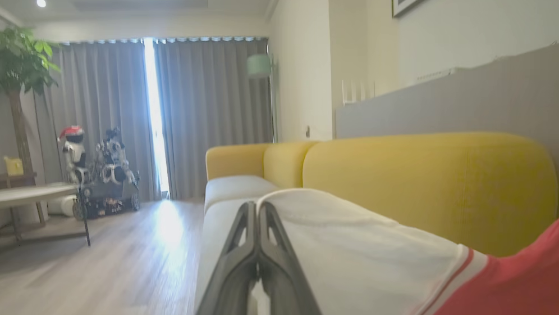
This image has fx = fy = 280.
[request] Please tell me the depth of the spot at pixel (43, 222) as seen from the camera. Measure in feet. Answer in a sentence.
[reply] It's 7.9 ft away.
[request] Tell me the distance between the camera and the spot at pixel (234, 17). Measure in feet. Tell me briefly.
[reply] 11.8 ft from the camera.
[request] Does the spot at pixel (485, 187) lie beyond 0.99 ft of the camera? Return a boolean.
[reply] true
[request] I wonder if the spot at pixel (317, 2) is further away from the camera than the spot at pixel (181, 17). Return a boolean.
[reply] false
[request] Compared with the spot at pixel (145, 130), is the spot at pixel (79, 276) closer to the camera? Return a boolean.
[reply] true
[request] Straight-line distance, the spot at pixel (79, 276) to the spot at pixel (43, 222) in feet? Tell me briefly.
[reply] Approximately 5.2 ft.
